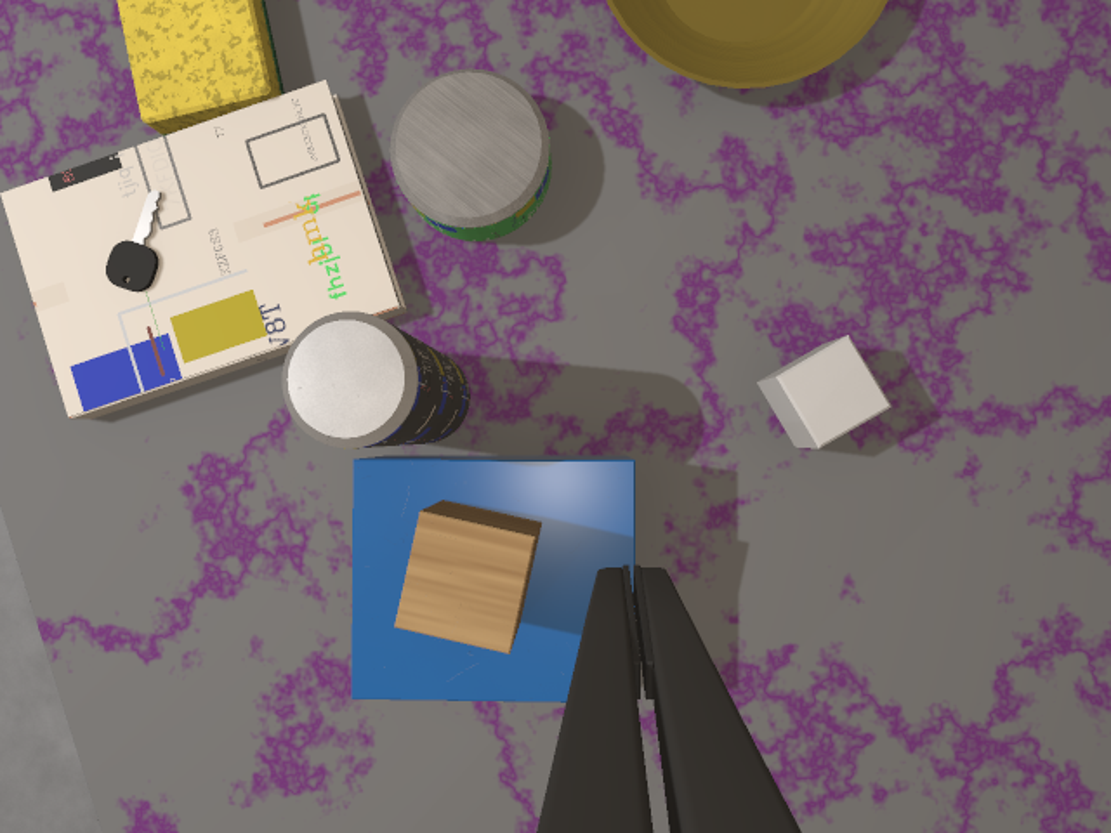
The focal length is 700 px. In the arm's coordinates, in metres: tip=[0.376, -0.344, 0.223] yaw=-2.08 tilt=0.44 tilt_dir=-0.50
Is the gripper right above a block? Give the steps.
Block: at (467, 575)
Where the gripper would land: (603, 497)
Error right in the image ~ -0.057 m
Error up in the image ~ -0.026 m
Image right, in the arm's axes = (cos(yaw), sin(yaw)) = (cos(-2.08), sin(-2.08)) = (-0.487, -0.873)
Image up, in the arm's axes = (-sin(yaw), cos(yaw)) = (0.873, -0.487)
Move = error right * image right + error up * image up = -0.057 * (-0.487, -0.873) + (-0.026) * (0.873, -0.487) = (0.005, 0.062) m
New position = tip + move = (0.376, -0.344) + (0.005, 0.062) = (0.381, -0.282) m
Distance to move = sqrt(0.005**2 + 0.062**2) = 0.062 m
Lined up (within 0.02 m)? 0.062 >= 0.02, so no
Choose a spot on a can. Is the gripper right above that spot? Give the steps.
Can: at (372, 384)
Where the gripper would land: (603, 497)
Error right in the image ~ -0.089 m
Error up in the image ~ 0.050 m
Image right, in the arm's axes = (cos(yaw), sin(yaw)) = (cos(-2.08), sin(-2.08)) = (-0.487, -0.873)
Image up, in the arm's axes = (-sin(yaw), cos(yaw)) = (0.873, -0.487)
Move = error right * image right + error up * image up = -0.089 * (-0.487, -0.873) + 0.050 * (0.873, -0.487) = (0.087, 0.053) m
New position = tip + move = (0.376, -0.344) + (0.087, 0.053) = (0.463, -0.291) m
Distance to move = sqrt(0.087**2 + 0.053**2) = 0.102 m
Lined up (within 0.02 m)? 0.102 >= 0.02, so no
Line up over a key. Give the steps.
Key: at (136, 252)
Where the gripper would land: (603, 497)
Error right in the image ~ -0.254 m
Error up in the image ~ 0.135 m
Image right, in the arm's axes = (cos(yaw), sin(yaw)) = (cos(-2.08), sin(-2.08)) = (-0.487, -0.873)
Image up, in the arm's axes = (-sin(yaw), cos(yaw)) = (0.873, -0.487)
Move = error right * image right + error up * image up = -0.254 * (-0.487, -0.873) + 0.135 * (0.873, -0.487) = (0.242, 0.156) m
New position = tip + move = (0.376, -0.344) + (0.242, 0.156) = (0.618, -0.188) m
Distance to move = sqrt(0.242**2 + 0.156**2) = 0.288 m
Lined up before the move (within 0.02 m)? 0.288 >= 0.02, so no
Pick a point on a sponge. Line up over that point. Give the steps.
Sponge: at (198, 59)
Where the gripper would land: (603, 497)
Error right in the image ~ -0.216 m
Error up in the image ~ 0.239 m
Image right, in the arm's axes = (cos(yaw), sin(yaw)) = (cos(-2.08), sin(-2.08)) = (-0.487, -0.873)
Image up, in the arm's axes = (-sin(yaw), cos(yaw)) = (0.873, -0.487)
Move = error right * image right + error up * image up = -0.216 * (-0.487, -0.873) + 0.239 * (0.873, -0.487) = (0.314, 0.072) m
New position = tip + move = (0.376, -0.344) + (0.314, 0.072) = (0.690, -0.272) m
Distance to move = sqrt(0.314**2 + 0.072**2) = 0.322 m
Lined up before the move (within 0.02 m)? 0.322 >= 0.02, so no
